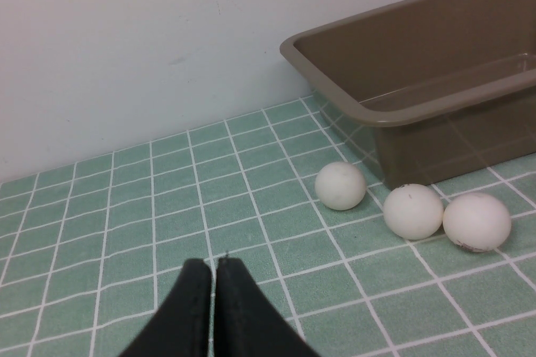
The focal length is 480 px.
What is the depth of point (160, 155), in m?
0.559
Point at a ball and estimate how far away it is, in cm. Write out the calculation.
Pixel: (340, 179)
Endpoints: (314, 186), (366, 186)
Size in the image = 366 - 314 = 52 px
Physical size ≈ 4.0 cm
Depth = focal length · physical size / size in the image = 480 · 4.0 / 52 = 36.9 cm
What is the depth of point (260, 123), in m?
0.564
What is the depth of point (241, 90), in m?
0.586
